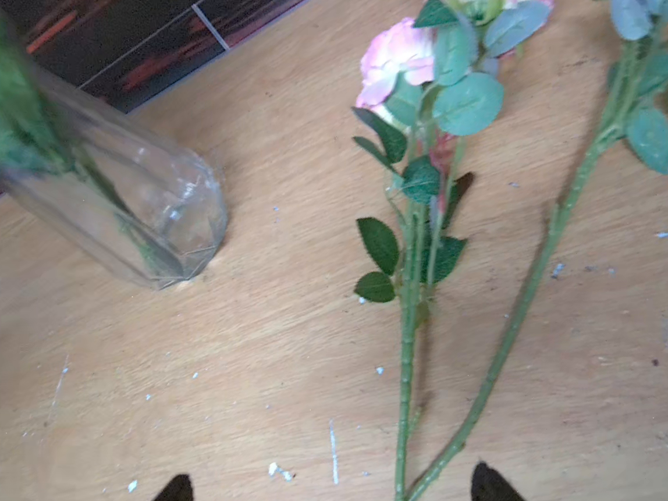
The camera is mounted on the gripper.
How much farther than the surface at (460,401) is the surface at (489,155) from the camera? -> It's 5.1cm farther away.
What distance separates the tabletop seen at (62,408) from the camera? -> Roughly 33.5cm.
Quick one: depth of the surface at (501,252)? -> Maybe 22.7cm.
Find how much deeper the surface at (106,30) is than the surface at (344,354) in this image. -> The surface at (106,30) is farther by 19.6cm.
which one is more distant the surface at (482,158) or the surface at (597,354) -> Looks like the surface at (482,158).
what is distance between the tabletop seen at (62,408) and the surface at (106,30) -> Just about 37.4cm.
